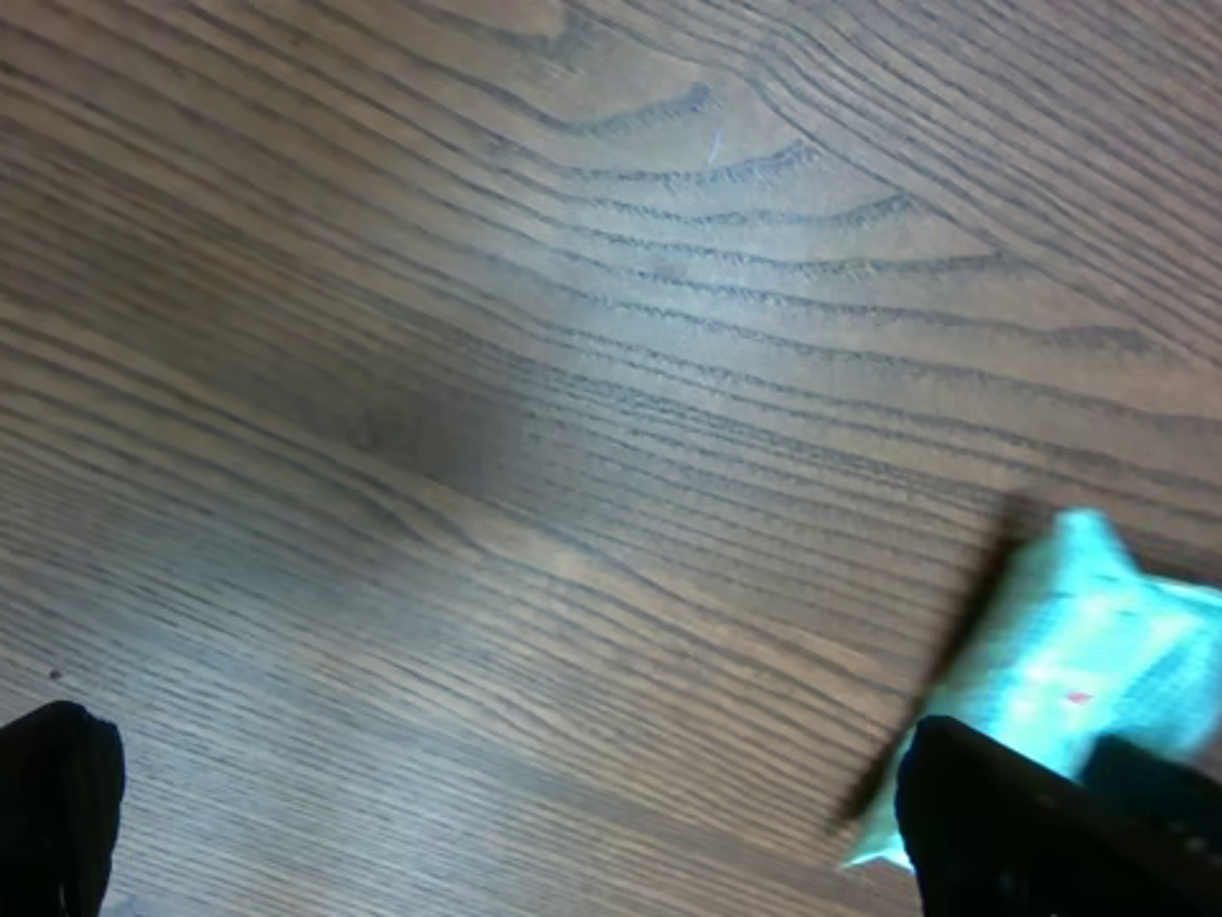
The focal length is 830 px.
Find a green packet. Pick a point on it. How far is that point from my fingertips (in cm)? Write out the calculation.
Where the fingertips would meet: at (494, 753), depth ≈ 9.5 cm
Green packet: at (1113, 650), depth ≈ 23.0 cm
Ahead = object depth - fingertip depth = 23.0 - 9.5 = 13.5 cm
Right of the fingertips ≈ 17.3 cm
Down from the fingertips ≈ 2.0 cm
Straight-line distance = sqrt(ahead^2 + right^2 + down^2) = sqrt(13.5^2 + 17.3^2 + 2.0^2) = 22.0 cm
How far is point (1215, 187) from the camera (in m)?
0.224
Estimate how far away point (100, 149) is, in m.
0.200
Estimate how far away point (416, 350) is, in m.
0.219
